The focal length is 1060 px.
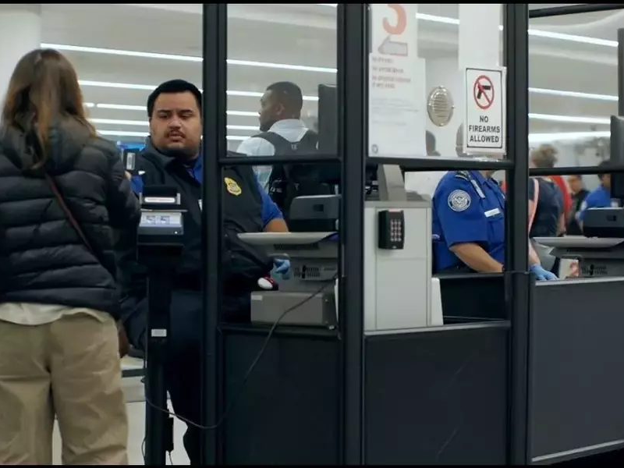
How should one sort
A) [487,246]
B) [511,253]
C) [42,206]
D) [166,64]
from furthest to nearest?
[166,64]
[487,246]
[511,253]
[42,206]

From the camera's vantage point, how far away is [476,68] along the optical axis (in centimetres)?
353

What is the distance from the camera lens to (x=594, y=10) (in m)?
4.08

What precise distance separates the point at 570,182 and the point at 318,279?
247 inches

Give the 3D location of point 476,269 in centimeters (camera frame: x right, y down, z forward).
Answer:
(65, 14, 418)

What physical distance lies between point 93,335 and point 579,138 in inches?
578

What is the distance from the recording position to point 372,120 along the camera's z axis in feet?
10.4

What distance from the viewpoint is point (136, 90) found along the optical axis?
43.5 feet

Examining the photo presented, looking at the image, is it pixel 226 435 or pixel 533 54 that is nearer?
pixel 226 435

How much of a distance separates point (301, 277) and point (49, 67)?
1037 mm

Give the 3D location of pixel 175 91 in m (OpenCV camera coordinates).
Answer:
(-0.50, -0.52, 3.87)

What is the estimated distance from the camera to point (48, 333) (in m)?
3.08

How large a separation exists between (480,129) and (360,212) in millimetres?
643

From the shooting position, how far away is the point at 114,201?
319 cm

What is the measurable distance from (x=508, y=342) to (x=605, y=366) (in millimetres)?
550

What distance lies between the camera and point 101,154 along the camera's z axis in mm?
3134

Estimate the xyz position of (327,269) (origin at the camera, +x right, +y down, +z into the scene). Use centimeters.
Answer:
(5, 11, 342)

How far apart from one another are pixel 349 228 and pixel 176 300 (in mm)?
789

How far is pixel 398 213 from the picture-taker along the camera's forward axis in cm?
326

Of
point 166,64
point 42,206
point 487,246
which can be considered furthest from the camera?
point 166,64

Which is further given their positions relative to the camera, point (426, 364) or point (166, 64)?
point (166, 64)

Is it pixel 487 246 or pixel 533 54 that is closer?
pixel 487 246

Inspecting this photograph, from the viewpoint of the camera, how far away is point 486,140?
3550 millimetres
